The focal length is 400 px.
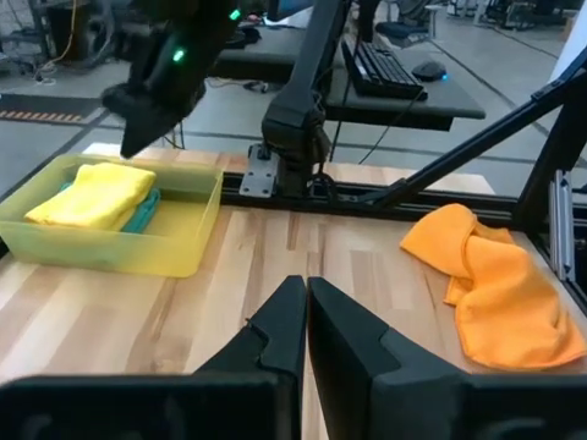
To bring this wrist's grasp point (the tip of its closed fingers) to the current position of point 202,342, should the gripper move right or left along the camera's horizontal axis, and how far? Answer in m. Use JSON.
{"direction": "left", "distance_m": 0.099}

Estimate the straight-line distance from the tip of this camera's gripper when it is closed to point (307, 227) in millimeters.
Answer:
480

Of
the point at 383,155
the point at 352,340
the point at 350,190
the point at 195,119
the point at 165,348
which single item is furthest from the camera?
the point at 195,119

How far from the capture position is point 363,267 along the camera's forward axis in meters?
0.526

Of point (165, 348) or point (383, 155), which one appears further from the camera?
point (383, 155)

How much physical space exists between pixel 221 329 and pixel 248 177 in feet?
0.968

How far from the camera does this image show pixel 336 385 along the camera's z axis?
0.247 feet

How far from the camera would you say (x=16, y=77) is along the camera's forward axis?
3.581 metres

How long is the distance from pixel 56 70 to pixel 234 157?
4071 mm

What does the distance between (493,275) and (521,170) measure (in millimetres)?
2532

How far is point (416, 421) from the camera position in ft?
0.147

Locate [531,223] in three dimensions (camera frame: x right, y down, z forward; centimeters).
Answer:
(35.7, 0.5, 61.5)

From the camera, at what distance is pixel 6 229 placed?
44.2cm

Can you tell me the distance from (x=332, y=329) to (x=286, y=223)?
0.517 m

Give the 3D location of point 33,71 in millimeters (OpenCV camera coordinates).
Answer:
(-2538, -1451, 3697)

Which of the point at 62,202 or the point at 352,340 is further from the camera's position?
the point at 62,202

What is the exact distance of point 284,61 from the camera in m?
0.845

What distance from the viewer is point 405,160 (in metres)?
2.618

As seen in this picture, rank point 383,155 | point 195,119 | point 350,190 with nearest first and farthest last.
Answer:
point 350,190
point 383,155
point 195,119

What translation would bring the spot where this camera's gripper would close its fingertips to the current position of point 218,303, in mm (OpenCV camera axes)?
(-91, 76, 341)

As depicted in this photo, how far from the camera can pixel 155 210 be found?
23.26 inches

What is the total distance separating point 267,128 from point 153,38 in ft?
0.713

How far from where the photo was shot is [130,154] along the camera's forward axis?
1.393ft

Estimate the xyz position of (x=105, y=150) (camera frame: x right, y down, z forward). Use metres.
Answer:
(-0.360, -0.132, 0.737)

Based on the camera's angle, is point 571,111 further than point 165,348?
Yes

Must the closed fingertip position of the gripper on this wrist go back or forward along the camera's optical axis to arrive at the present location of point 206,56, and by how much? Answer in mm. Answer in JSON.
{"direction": "forward", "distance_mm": 253}

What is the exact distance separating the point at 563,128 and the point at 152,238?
0.544 metres
